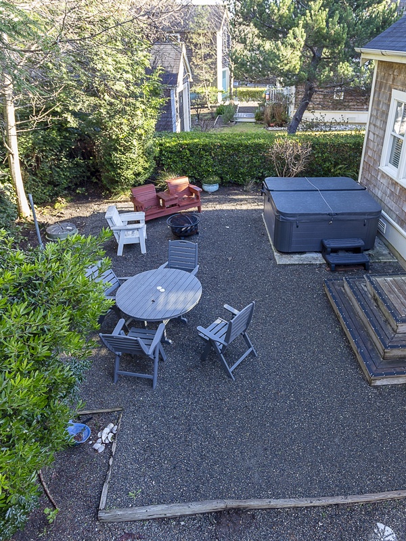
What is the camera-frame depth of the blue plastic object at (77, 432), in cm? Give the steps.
Edges: (66, 430), (90, 430)
Real span across the line of sight ≈ 26.8 cm
Span in the image = 90 - 66 = 24 px
Focal length ≈ 400 px
Depth = focal length * real span / span in the image = 400 * 26.8 / 24 = 446.7 cm
